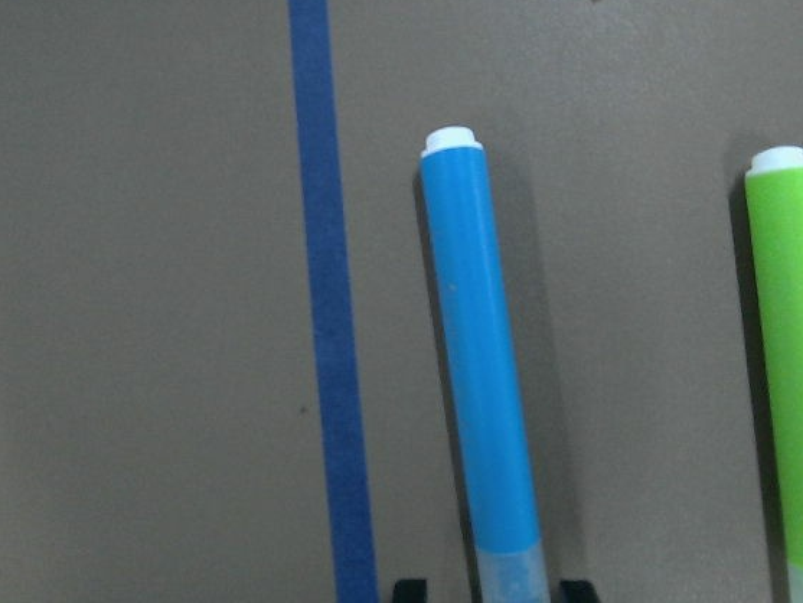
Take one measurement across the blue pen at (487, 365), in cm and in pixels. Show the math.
Actual span: about 1.5 cm
Edges: (450, 371), (513, 362)
Span in the image = sqrt((513 - 450)^2 + (371 - 362)^2) = 64 px
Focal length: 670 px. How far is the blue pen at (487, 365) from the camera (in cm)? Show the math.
Depth = focal length * actual span / span in the image = 670 * 1.5 / 64 = 15.7 cm
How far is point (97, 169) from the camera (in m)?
0.168
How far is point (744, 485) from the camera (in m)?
0.161
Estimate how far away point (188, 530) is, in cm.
16.1
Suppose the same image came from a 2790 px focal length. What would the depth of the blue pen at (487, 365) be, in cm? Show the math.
Depth = focal length * actual span / span in the image = 2790 * 1.5 / 64 = 65.4 cm
